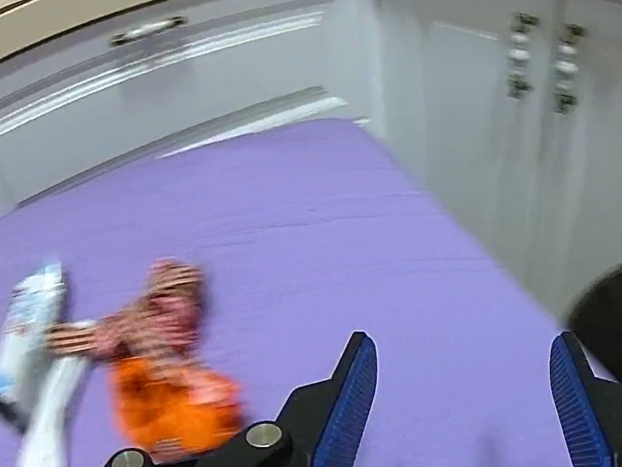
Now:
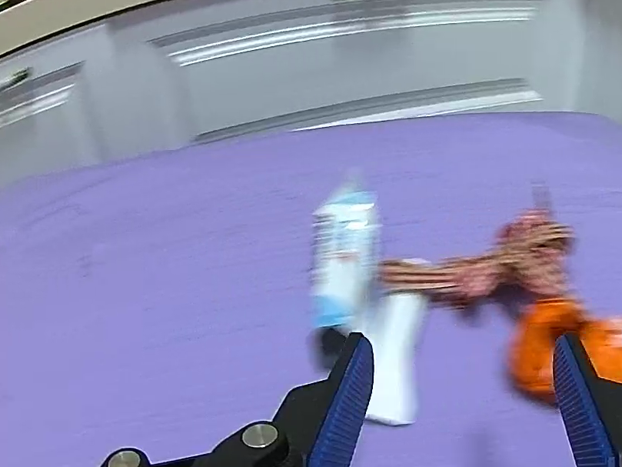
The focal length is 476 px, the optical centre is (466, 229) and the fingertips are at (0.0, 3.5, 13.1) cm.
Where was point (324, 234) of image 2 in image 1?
[14, 308]
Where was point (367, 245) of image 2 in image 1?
[46, 314]
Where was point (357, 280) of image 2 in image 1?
[25, 351]
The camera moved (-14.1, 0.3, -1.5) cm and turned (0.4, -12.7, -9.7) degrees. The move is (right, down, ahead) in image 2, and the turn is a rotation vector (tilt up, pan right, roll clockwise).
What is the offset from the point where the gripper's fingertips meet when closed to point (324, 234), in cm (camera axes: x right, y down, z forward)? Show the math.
Same point in image 1: (14, 308)
Lens distortion: too large to triangulate
Depth by eye ≈ 24.4 cm
Right of the camera ≈ -7.5 cm
Down from the camera ≈ 0.3 cm
From the fingertips = (right, down, depth) - fingertips = (-7.5, 0.3, 24.4) - (0.0, 3.5, 13.1) = (-7.5, -3.2, 11.3) cm
Is that point where the fingertips would close? no
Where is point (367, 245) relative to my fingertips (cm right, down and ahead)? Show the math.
Same point in image 1: (46, 314)
Lens distortion: too large to triangulate
Depth by eye ≈ 25.1 cm
Right of the camera = (x - centre x) × depth / focal length = (367 - 466) × 25.1 / 476 = -5.2 cm
Down from the camera = (y - centre y) × depth / focal length = (245 - 229) × 25.1 / 476 = 0.8 cm
From the fingertips = (right, down, depth) - fingertips = (-5.2, 0.8, 25.1) - (0.0, 3.5, 13.1) = (-5.2, -2.7, 12.0) cm
Is that point where the fingertips would close? no
